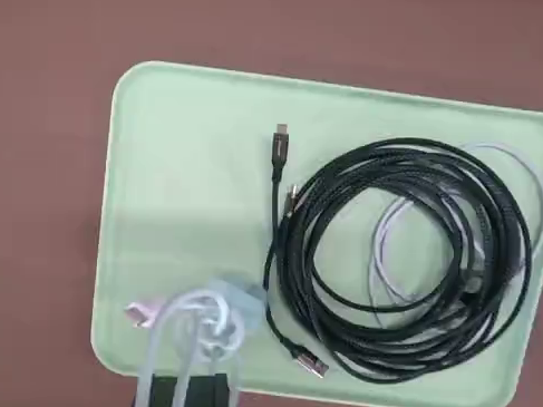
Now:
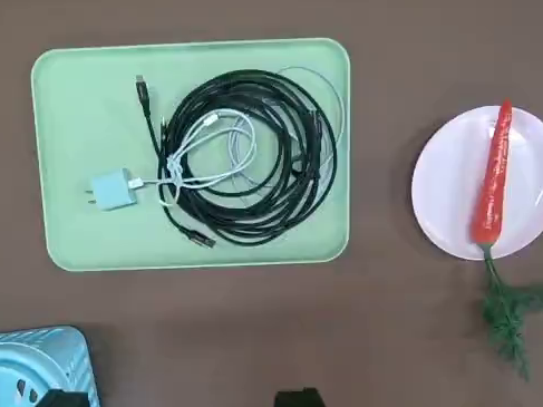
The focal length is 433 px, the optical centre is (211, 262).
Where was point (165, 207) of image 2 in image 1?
[267, 308]
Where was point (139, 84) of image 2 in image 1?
[279, 136]
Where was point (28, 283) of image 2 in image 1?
[53, 377]
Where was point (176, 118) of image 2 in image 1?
[310, 192]
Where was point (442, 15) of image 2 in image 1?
out of view
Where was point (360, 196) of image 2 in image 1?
[541, 339]
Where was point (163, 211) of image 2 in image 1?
[263, 312]
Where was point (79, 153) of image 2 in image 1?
[160, 212]
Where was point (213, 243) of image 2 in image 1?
[325, 369]
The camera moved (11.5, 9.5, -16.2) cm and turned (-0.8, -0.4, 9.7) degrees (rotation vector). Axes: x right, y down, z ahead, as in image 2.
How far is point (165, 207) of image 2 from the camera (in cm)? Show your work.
In image 1: (267, 308)
Lens distortion: small
Corrected for the turn = (267, 308) rotated by (0.8, 0.4, -9.7) degrees = (276, 292)
Disparity in x = 276 - 165 = 111 px
Pixels from centre = 276 - 211 = 65 px
Depth = (focal length * move right - pixels from centre * move ahead) / disparity = (433 * 11.5 - 65 * (-16.2)) / 111 = (4979.5 - (-1053)) / 111 = 6032.5 / 111 = 54.3 cm
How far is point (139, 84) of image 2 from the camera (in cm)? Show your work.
In image 1: (279, 136)
Lens distortion: small
Corrected for the turn = (279, 136) rotated by (0.8, 0.4, -9.7) degrees = (260, 119)
Disparity in x = 260 - 139 = 121 px
Pixels from centre = 260 - 211 = 49 px
Depth = (focal length * move right - pixels from centre * move ahead) / disparity = (433 * 11.5 - 49 * (-16.2)) / 121 = (4979.5 - (-793.8)) / 121 = 5773.3 / 121 = 47.7 cm
